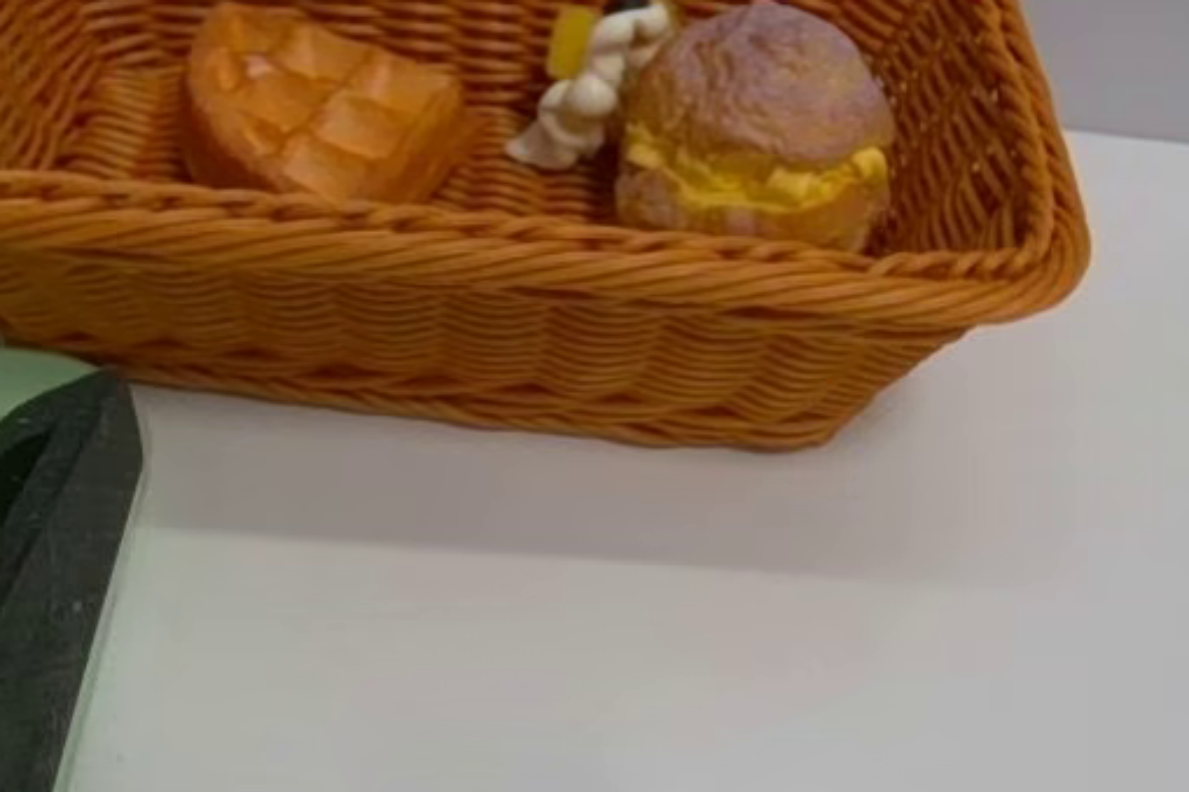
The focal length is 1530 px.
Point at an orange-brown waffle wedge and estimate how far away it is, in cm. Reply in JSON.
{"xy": [321, 117], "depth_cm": 40.2}
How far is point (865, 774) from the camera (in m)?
0.346
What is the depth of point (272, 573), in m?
0.363
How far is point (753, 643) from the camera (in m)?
0.367
